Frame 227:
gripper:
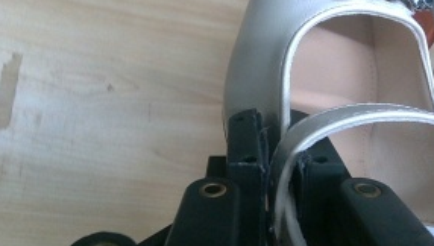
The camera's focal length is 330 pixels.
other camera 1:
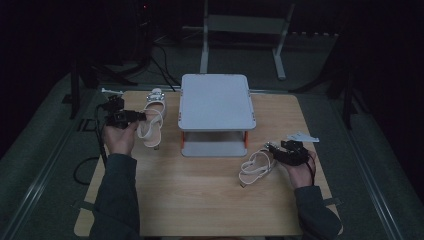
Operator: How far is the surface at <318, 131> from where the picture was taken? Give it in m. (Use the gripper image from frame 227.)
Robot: 0.087
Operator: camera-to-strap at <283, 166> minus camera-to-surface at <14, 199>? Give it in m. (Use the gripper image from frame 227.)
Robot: -0.124
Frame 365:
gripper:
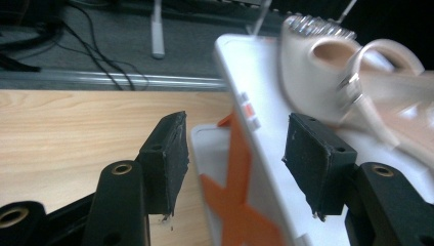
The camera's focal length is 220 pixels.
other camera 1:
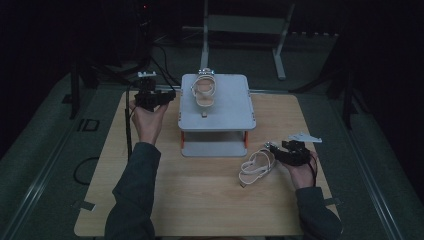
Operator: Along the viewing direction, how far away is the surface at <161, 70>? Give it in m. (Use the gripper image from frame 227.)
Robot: 0.279
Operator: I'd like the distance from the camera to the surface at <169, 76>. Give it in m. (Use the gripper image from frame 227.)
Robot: 0.280
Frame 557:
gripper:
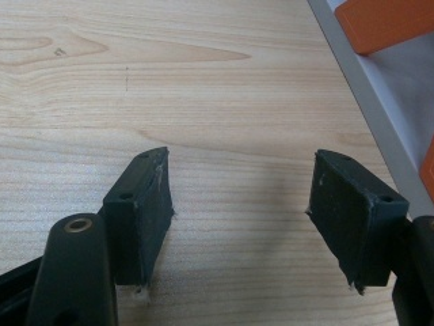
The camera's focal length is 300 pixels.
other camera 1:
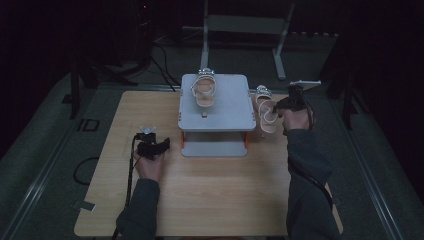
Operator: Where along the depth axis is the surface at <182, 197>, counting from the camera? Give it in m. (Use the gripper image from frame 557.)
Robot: 0.111
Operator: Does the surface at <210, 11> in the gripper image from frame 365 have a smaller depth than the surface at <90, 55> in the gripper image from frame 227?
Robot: No
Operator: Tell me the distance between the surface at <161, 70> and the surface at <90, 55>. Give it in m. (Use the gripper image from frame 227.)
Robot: 0.055
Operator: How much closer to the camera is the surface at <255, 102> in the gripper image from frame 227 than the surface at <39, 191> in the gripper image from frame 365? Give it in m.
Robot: 0.140
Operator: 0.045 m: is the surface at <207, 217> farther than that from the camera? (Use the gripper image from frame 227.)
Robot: Yes
